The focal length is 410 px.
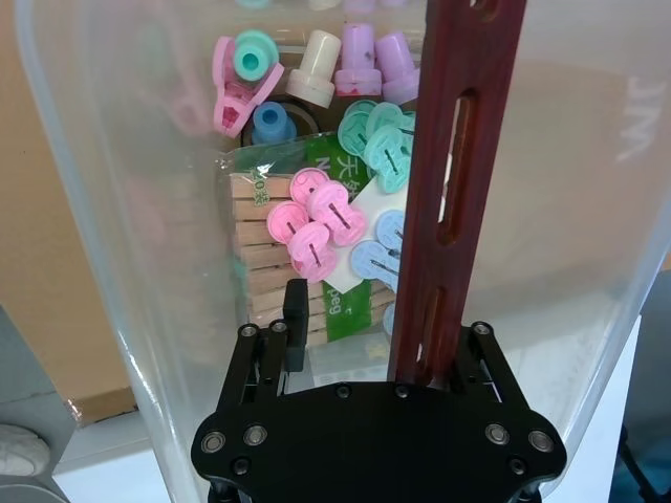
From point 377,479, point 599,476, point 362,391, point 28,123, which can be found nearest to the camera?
point 377,479

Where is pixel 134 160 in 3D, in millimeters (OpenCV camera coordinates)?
(-124, -57, 255)

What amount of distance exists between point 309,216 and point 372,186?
45 millimetres

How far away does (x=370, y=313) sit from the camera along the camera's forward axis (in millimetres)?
307

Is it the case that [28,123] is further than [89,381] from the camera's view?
No

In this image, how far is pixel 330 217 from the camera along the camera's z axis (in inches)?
9.72

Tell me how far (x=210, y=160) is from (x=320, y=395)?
7.47 inches

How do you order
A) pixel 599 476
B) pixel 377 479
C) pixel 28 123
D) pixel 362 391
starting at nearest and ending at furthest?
pixel 377 479 < pixel 362 391 < pixel 28 123 < pixel 599 476

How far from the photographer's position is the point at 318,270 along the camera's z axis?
262mm

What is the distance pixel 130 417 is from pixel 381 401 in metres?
0.32

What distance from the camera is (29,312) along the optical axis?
29.0cm

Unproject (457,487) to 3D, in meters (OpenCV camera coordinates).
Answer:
(0.029, 0.055, 0.095)

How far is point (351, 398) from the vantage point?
12.0cm

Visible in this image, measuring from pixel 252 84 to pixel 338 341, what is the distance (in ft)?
0.61

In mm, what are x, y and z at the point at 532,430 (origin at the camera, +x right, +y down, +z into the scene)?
(53, 48, 109)

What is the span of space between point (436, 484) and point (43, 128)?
277 mm

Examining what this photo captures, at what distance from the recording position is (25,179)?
253mm

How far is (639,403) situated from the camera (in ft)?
4.17

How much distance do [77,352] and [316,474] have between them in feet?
0.94

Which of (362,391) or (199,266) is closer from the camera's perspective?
(362,391)

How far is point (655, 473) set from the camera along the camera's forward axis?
143.9 cm

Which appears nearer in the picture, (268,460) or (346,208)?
(268,460)

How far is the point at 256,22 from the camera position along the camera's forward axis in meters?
0.23
